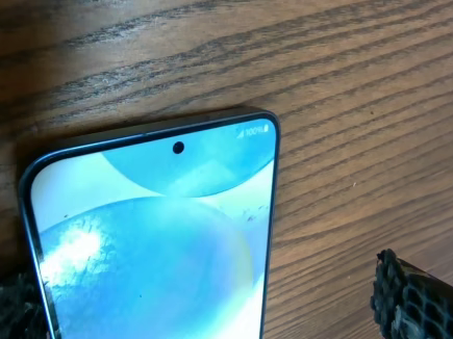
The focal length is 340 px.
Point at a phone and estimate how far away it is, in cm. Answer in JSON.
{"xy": [148, 194], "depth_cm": 9.4}
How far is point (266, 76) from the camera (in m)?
0.110
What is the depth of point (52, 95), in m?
0.083
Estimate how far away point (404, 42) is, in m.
0.136
